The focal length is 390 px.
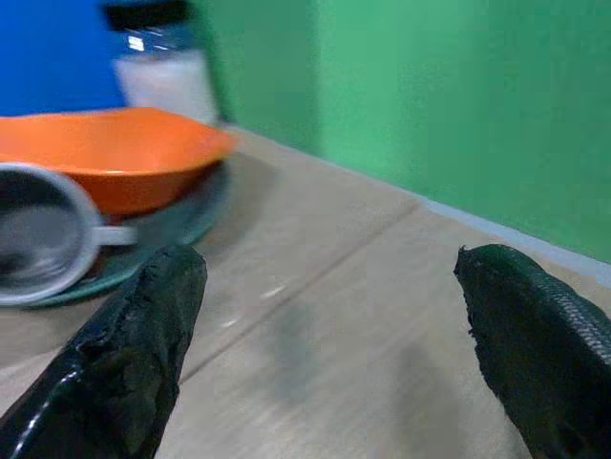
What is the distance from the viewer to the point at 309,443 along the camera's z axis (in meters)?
0.18

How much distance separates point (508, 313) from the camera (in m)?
0.08

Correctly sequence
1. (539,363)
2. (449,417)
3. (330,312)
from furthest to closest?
1. (330,312)
2. (449,417)
3. (539,363)

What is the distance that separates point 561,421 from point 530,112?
0.744 ft

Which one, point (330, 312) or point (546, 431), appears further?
point (330, 312)

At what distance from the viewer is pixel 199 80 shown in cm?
44.4

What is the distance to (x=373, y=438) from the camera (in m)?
0.18

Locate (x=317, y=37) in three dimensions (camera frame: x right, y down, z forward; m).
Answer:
(0.011, -0.165, 0.340)

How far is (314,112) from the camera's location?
0.38 metres

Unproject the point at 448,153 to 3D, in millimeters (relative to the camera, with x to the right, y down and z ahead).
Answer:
(110, -56, 297)

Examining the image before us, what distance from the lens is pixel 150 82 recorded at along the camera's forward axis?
0.42 meters

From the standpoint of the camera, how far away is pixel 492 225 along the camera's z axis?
0.30 metres

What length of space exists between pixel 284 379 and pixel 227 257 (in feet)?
0.37

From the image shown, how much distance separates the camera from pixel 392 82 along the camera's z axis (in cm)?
30.5

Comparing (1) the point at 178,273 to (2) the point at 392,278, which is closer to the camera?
(1) the point at 178,273

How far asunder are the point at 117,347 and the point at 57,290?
0.659 feet

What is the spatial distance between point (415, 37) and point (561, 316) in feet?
0.85

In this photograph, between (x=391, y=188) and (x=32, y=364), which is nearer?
(x=32, y=364)

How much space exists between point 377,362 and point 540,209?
157mm

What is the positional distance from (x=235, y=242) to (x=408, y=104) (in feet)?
0.57

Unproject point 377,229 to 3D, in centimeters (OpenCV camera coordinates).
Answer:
(5.8, 0.3, 31.1)

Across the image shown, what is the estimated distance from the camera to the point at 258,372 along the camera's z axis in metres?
0.21

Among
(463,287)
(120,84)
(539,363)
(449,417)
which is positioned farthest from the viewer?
(120,84)
